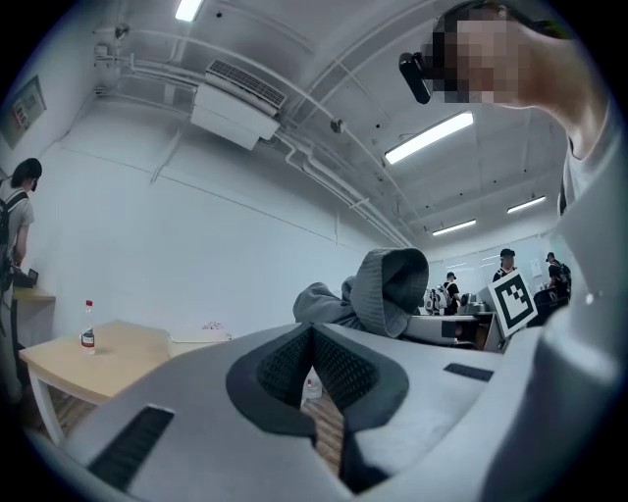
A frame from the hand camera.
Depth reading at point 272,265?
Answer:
173 cm
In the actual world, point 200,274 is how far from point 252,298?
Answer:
58 cm
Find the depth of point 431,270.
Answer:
420 cm
